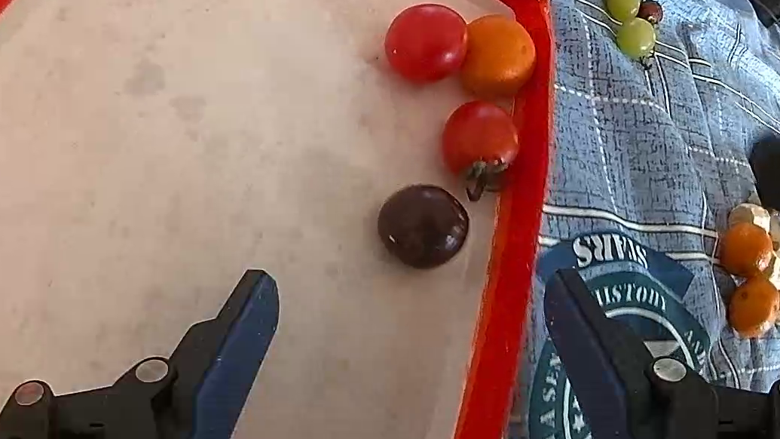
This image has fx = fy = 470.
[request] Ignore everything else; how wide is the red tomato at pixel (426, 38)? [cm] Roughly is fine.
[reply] About 3 centimetres
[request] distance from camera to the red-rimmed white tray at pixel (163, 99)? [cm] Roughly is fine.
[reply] About 14 centimetres
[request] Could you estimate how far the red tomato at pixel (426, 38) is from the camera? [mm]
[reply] About 166 millimetres
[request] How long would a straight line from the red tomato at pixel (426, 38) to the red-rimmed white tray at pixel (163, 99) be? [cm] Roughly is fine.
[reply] About 10 centimetres
